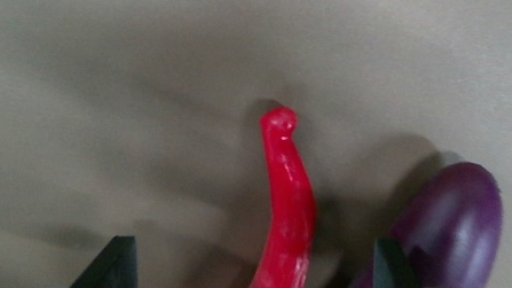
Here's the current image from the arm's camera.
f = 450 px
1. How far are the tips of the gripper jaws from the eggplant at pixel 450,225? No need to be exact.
7 centimetres.
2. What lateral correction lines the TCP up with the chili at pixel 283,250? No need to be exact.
Right: 1 centimetre.
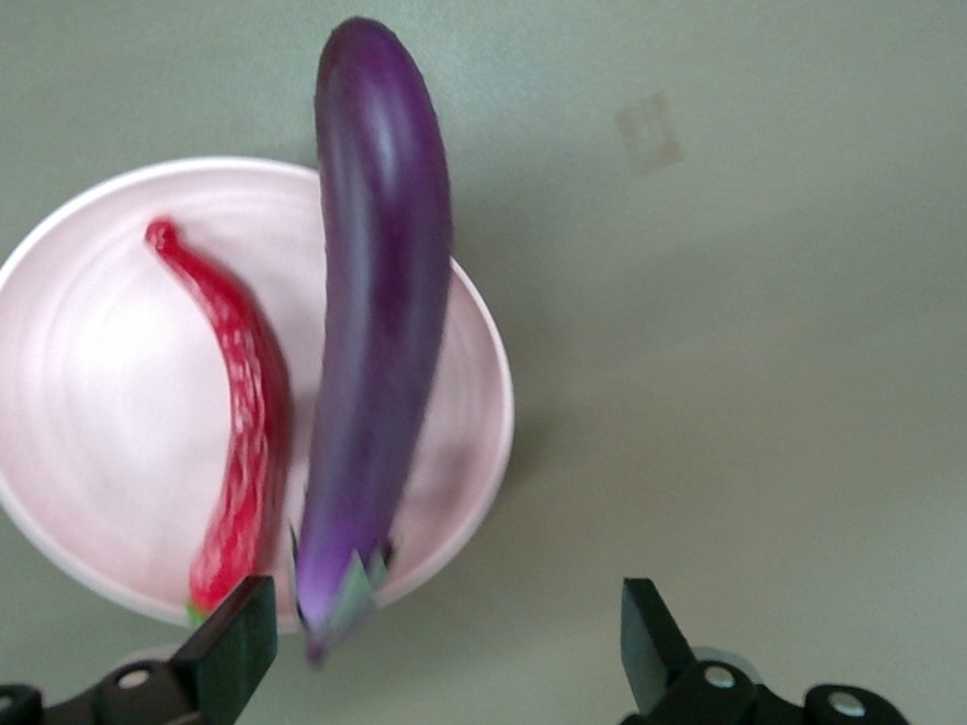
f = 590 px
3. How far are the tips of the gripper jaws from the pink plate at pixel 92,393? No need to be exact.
17 centimetres.
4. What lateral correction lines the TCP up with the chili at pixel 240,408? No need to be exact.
Left: 9 centimetres.
